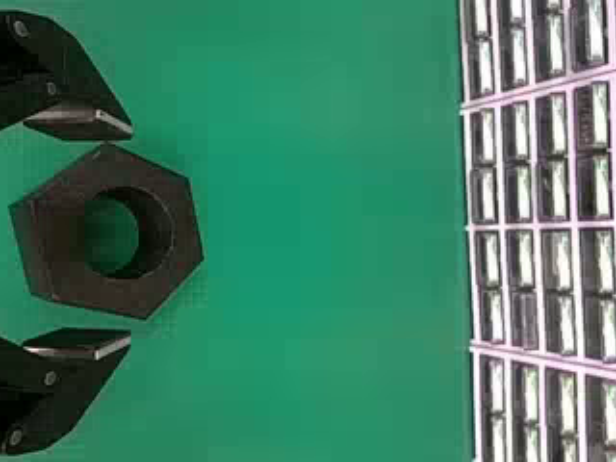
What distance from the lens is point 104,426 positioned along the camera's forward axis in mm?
259

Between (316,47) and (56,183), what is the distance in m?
0.280

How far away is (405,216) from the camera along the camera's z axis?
0.484 metres

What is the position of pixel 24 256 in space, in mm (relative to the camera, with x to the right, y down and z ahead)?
(-148, 14, 215)

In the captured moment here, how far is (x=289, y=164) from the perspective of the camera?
36.9cm

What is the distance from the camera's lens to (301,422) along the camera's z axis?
36.6cm

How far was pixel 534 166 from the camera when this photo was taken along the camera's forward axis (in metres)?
0.509

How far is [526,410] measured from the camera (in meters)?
0.522

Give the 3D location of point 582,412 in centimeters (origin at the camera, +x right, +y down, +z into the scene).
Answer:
(32.1, 21.3, 47.8)

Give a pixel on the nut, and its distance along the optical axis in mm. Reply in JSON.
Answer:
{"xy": [176, 228], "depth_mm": 237}

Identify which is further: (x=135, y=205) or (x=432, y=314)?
(x=432, y=314)

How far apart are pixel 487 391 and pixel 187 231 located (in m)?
0.497

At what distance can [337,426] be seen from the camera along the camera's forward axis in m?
0.396

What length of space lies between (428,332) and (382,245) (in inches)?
5.56

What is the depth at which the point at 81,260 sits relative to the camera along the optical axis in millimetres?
205

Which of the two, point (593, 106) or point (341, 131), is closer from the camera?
point (341, 131)

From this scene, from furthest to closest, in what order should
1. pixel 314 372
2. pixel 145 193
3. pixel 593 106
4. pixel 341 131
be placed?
pixel 593 106
pixel 341 131
pixel 314 372
pixel 145 193

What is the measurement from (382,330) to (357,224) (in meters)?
0.120
